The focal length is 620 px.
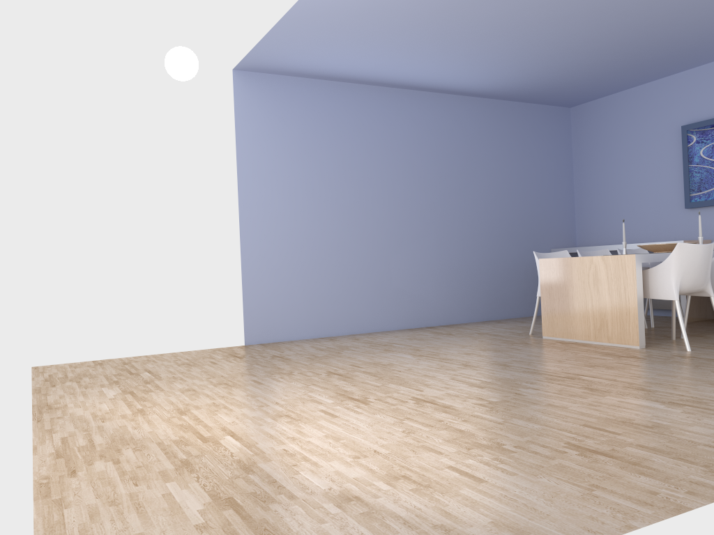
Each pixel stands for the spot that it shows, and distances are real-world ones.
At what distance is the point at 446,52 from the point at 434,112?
1341 mm

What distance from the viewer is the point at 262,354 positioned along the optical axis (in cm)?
528

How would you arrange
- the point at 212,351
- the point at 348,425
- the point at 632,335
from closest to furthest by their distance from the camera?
the point at 348,425 < the point at 632,335 < the point at 212,351

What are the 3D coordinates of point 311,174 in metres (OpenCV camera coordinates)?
(-0.47, -0.96, 6.40)

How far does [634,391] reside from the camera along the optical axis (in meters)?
3.22

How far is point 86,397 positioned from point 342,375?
1.58 meters

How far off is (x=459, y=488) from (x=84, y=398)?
2612 millimetres

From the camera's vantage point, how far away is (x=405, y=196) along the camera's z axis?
6.93 meters

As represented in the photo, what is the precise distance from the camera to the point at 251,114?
611cm

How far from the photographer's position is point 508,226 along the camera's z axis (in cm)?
763

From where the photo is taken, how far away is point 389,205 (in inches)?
269

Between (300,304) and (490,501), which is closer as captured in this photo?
(490,501)

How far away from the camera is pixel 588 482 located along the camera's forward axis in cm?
195

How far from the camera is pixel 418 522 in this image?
5.58ft

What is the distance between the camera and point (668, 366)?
3888mm

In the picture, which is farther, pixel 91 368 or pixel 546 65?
pixel 546 65

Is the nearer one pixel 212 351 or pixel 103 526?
pixel 103 526

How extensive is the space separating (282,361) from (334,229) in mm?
2029

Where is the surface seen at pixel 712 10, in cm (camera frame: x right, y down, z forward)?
(293, -212, 509)

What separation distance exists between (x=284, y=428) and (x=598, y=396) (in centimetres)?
160

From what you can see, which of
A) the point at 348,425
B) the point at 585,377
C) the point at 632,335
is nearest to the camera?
the point at 348,425

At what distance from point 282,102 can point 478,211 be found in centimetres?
268

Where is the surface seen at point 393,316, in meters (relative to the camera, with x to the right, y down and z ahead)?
(0.40, 0.54, 6.83)
